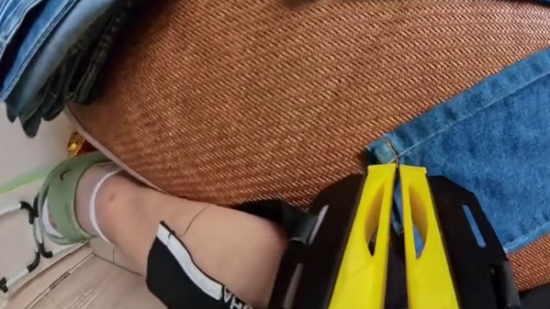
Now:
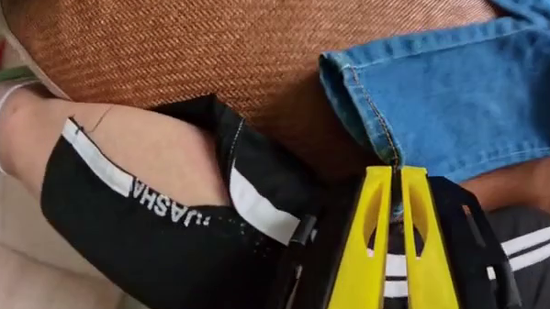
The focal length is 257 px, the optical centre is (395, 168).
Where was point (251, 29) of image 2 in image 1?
[311, 130]
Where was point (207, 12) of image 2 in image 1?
[265, 119]
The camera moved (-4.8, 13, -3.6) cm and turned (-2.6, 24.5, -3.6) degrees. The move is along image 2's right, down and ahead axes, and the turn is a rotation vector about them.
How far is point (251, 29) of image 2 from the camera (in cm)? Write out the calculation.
Match in image 1: (311, 130)
Lens distortion: too large to triangulate
Depth by eye ≈ 33.3 cm
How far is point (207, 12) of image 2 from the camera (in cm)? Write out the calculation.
Match in image 1: (265, 119)
Lens distortion: too large to triangulate
Depth by eye ≈ 28.8 cm
